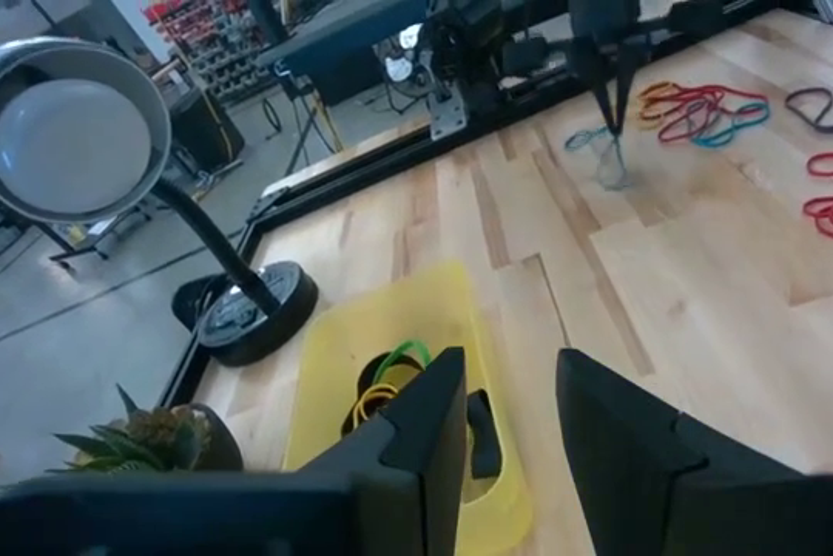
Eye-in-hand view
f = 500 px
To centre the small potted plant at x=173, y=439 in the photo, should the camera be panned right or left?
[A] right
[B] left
B
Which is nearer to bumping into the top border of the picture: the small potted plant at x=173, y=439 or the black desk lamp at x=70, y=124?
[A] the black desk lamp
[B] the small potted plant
A
